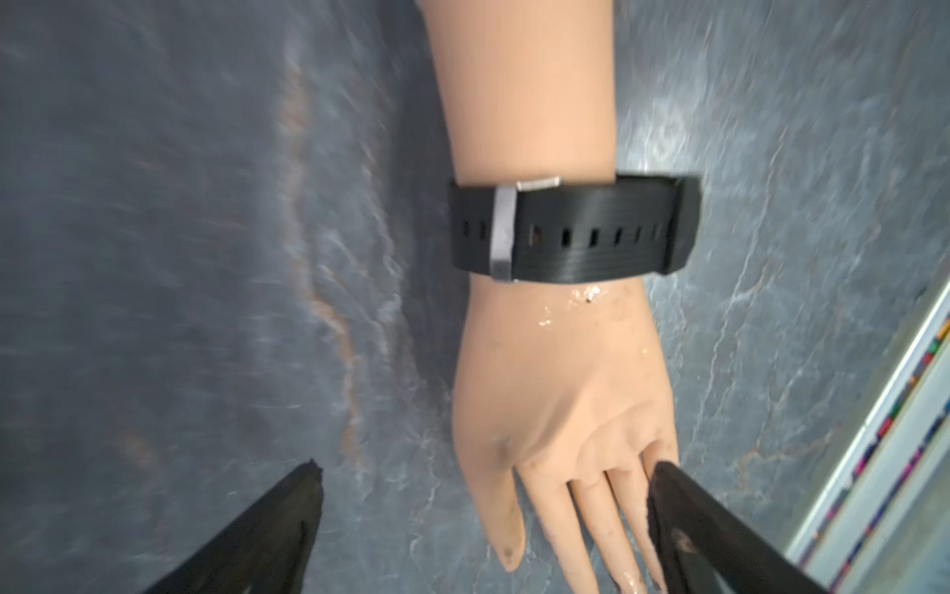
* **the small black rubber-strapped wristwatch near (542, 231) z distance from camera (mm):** 87
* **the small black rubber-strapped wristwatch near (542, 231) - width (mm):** 24
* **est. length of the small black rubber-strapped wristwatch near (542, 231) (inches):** 3
